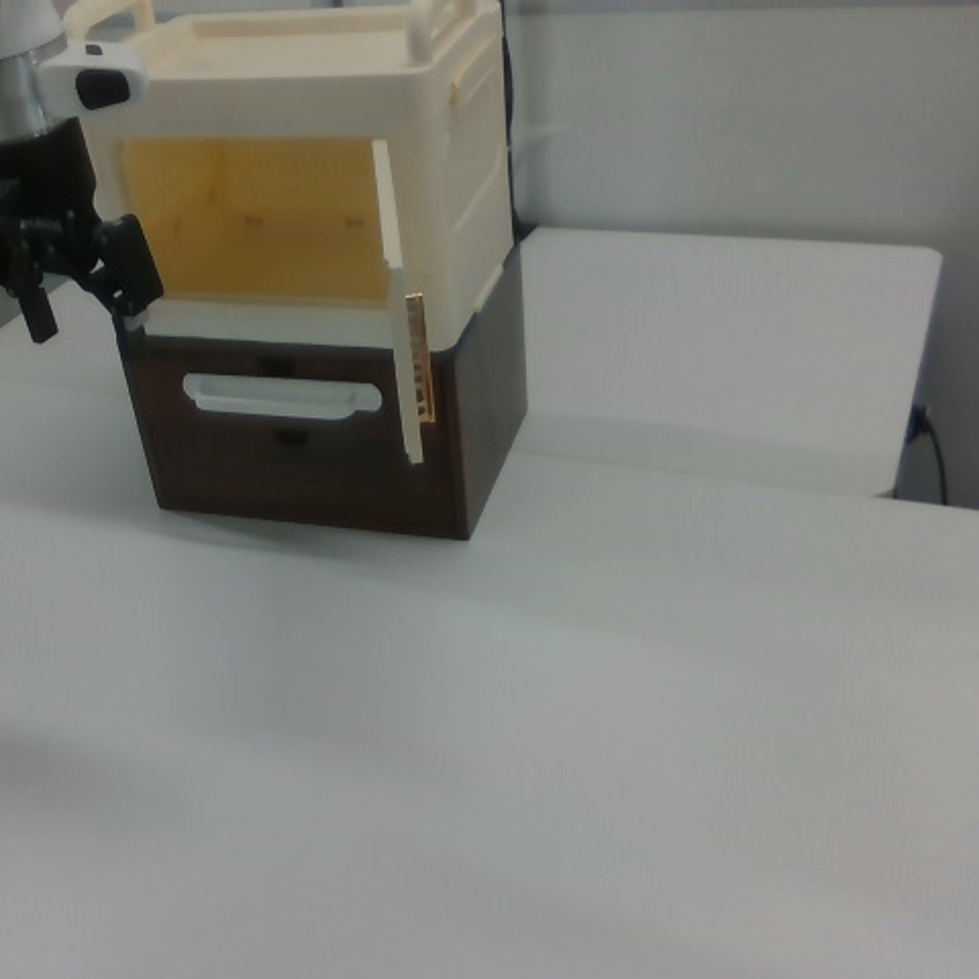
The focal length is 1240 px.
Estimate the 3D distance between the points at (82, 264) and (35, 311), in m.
0.09
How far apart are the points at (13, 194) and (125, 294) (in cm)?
9.5
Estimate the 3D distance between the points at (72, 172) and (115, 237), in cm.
5.1
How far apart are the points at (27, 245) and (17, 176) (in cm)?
6.4
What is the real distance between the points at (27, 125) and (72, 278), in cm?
11.1
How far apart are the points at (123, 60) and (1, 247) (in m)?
0.18
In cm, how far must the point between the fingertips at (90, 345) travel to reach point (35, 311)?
5.0
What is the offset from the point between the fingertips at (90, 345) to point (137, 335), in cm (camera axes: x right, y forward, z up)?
4.1, -4.3, 0.2
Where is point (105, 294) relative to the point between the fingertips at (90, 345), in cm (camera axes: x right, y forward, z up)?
2.2, -6.2, 2.7
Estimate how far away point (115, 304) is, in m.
0.84
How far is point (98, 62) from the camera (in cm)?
77.2
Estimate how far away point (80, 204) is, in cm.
81.8
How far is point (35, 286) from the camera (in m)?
0.91
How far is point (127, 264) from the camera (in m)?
0.82
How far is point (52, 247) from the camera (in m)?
0.83
